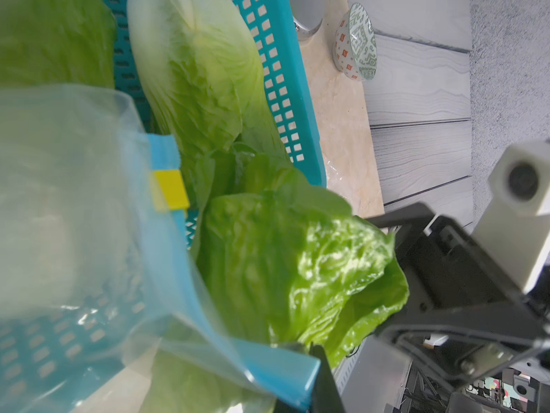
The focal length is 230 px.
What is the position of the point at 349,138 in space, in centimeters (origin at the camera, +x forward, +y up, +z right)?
(48.2, 13.2, 15.9)

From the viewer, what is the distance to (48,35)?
4.49 inches

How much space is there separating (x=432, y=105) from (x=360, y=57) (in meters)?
0.23

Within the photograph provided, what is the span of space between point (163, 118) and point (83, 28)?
0.177 feet

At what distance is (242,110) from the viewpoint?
0.17m

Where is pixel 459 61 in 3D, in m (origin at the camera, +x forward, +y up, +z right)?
(0.451, 0.279, 0.380)

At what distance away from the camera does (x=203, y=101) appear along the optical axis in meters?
0.16

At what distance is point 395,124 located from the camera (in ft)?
1.83

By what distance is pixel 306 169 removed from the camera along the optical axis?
242mm

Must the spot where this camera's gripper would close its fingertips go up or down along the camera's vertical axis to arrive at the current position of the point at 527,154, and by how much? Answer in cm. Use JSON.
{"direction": "up", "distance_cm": 8.2}

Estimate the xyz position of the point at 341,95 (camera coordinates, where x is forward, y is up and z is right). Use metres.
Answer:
(0.453, 0.203, 0.134)

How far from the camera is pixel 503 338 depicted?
102 millimetres

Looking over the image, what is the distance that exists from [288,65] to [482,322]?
0.22 m

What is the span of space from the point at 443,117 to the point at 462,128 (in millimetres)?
48

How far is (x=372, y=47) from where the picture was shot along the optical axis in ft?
1.41

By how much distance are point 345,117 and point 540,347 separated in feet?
1.43

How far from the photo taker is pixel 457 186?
54.5 centimetres

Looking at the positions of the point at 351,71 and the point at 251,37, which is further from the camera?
the point at 351,71

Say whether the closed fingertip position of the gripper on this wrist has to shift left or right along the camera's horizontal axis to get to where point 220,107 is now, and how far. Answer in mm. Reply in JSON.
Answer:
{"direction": "left", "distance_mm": 46}

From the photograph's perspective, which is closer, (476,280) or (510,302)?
(510,302)

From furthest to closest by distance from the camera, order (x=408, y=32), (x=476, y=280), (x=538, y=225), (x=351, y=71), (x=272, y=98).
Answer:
(x=408, y=32) > (x=351, y=71) > (x=272, y=98) > (x=476, y=280) > (x=538, y=225)

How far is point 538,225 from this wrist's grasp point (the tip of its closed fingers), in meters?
0.14

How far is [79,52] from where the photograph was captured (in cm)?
12.5

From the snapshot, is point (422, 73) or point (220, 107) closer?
point (220, 107)

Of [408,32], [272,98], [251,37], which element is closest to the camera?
[251,37]

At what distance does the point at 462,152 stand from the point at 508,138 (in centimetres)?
8.5

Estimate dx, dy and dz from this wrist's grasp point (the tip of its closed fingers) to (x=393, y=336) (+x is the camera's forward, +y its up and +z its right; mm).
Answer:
(27, -12, 55)
